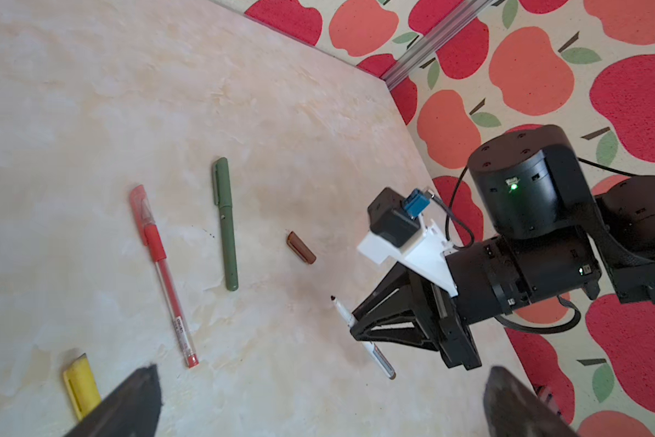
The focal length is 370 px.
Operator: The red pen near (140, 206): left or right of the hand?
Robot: left
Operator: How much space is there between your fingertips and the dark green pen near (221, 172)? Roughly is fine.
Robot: approx. 33 cm
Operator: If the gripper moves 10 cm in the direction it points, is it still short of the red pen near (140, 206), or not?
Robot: yes
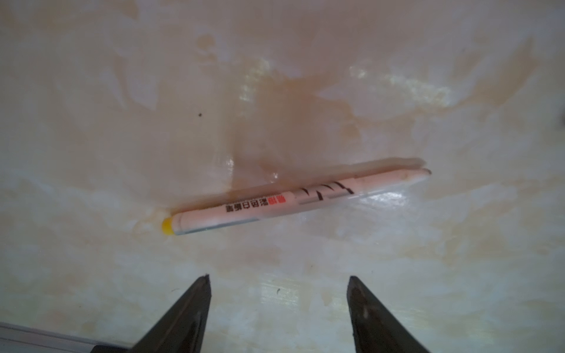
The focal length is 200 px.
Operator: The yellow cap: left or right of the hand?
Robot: left
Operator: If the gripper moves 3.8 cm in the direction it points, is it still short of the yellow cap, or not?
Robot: no
